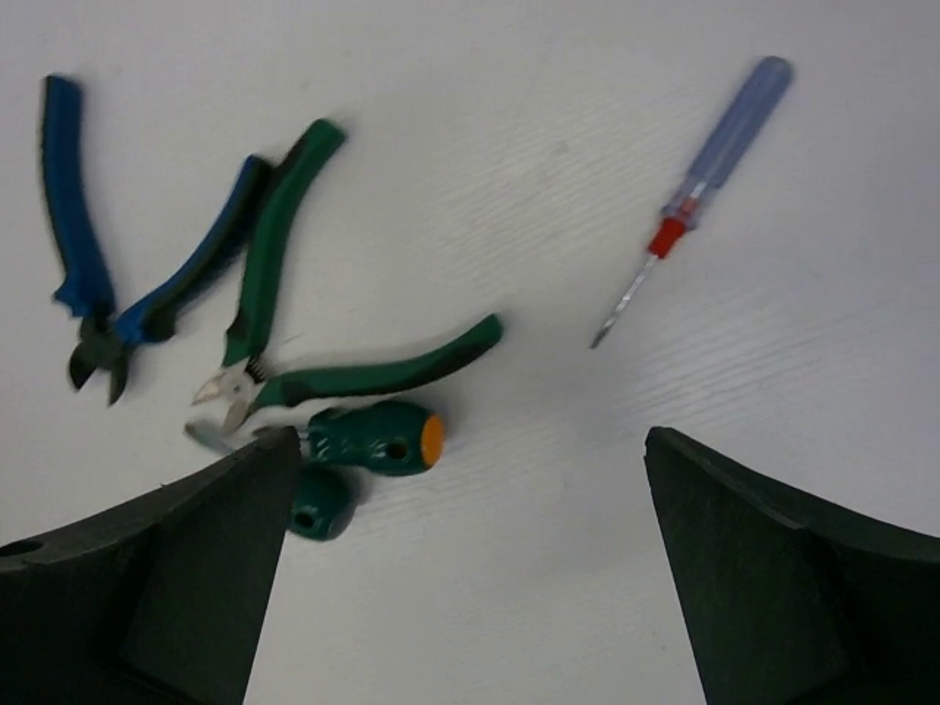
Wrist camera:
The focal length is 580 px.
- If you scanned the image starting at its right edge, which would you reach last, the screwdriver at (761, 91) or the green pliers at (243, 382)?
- the green pliers
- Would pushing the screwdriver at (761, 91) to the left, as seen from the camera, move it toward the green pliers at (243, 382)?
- yes
